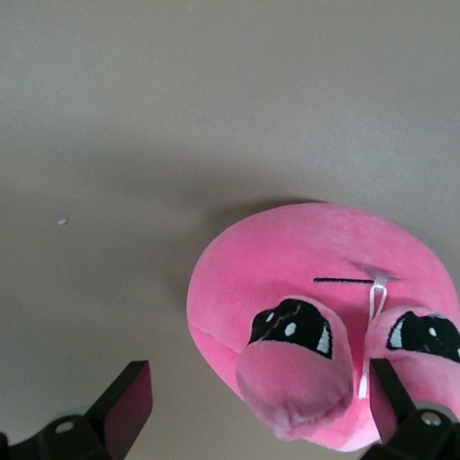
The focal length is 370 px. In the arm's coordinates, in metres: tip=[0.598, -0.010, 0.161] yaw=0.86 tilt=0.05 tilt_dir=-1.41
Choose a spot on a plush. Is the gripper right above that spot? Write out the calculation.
Plush: at (307, 291)
Where the gripper would land: (260, 366)
Gap right in the picture ≈ 0.022 m
Gap up in the picture ≈ 0.022 m
Picture right, in the arm's axes = (cos(yaw), sin(yaw)) = (cos(0.86), sin(0.86)) = (0.652, 0.758)
Picture up, in the arm's axes = (-sin(yaw), cos(yaw)) = (-0.758, 0.652)
Move = gap right × picture right + gap up × picture up = 0.022 × (0.652, 0.758) + 0.022 × (-0.758, 0.652) = (-0.002, 0.031) m
Target = tip + move = (0.598, -0.010) + (-0.002, 0.031) = (0.596, 0.021) m
Length of the move = √((-0.002)² + 0.031²) = 0.031 m
Lined up (within 0.02 m)? 0.031 ≥ 0.02, so no
